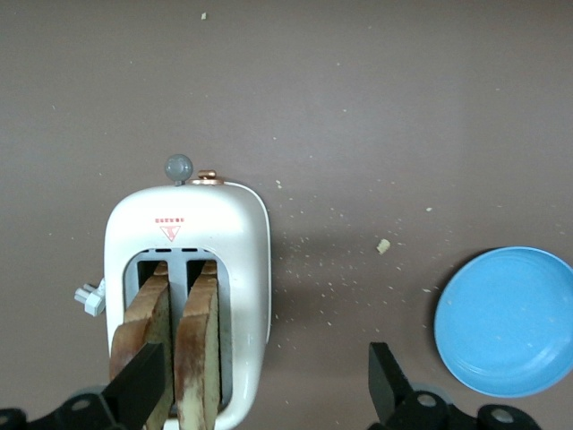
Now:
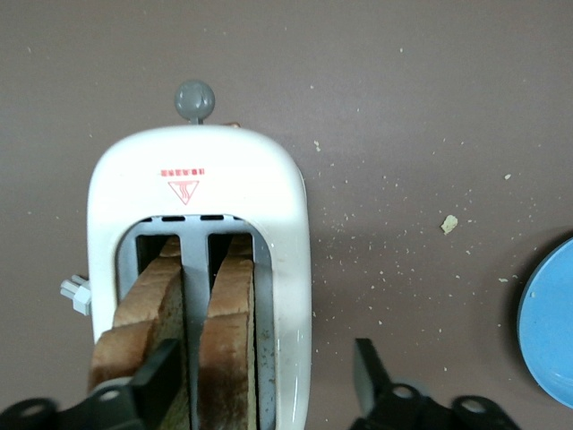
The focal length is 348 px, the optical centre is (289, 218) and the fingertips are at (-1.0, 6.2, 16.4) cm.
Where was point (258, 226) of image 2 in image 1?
[220, 256]
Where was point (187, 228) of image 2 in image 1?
[173, 257]
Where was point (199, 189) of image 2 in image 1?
[180, 231]
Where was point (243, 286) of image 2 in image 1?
[206, 297]
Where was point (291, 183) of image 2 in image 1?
[245, 227]
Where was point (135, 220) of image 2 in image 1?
[137, 251]
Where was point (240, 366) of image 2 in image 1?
[199, 345]
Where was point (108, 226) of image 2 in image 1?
[119, 255]
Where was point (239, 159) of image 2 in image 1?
[208, 211]
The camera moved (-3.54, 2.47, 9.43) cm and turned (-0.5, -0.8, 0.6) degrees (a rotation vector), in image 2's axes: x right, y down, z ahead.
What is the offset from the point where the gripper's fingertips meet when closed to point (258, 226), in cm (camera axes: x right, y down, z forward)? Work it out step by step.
Same point in image 1: (220, 256)
Lens distortion: small
With the camera's turn undone = (220, 256) rotated by (0.5, 0.8, -0.6) degrees = (225, 254)
Parallax in x = 225 − 258 = -33 px
Pixels from centre = 225 − 289 = -64 px
Depth = (focal length × move right − pixels from centre × move ahead) / parallax = (348 × (-3.54) − (-64) × 9.43) / (-33) = (-1231.92 − (-603.52)) / (-33) = -628.4 / (-33) = 19.0 cm
Right of the camera = (x − centre x) × depth / focal length = (258 − 289) × 19.0 / 348 = -1.7 cm
Down from the camera = (y − centre y) × depth / focal length = (226 − 218) × 19.0 / 348 = 0.4 cm
Offset = (right, down, depth) − fingertips = (-1.7, 0.4, 19.0) − (-1.0, 6.2, 16.4) = (-0.7, -5.8, 2.6) cm
If I closed now, would that point be between the fingertips? no
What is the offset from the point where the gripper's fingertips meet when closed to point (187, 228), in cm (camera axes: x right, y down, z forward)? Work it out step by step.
Same point in image 1: (173, 257)
Lens distortion: small
With the camera's turn undone = (173, 257) rotated by (0.5, 0.8, -0.6) degrees = (179, 255)
Parallax in y = 255 − 228 = 27 px
Pixels from centre = 255 − 218 = 37 px
Depth = (focal length × move down − pixels from centre × move ahead) / parallax = (348 × 2.47 − 37 × 9.43) / 27 = (859.56 − 348.91) / 27 = 510.65 / 27 = 18.9 cm
Right of the camera = (x − centre x) × depth / focal length = (187 − 289) × 18.9 / 348 = -5.5 cm
Down from the camera = (y − centre y) × depth / focal length = (228 − 218) × 18.9 / 348 = 0.5 cm
Offset = (right, down, depth) − fingertips = (-5.5, 0.5, 18.9) − (-1.0, 6.2, 16.4) = (-4.5, -5.7, 2.5) cm
If I closed now, would that point be between the fingertips? no
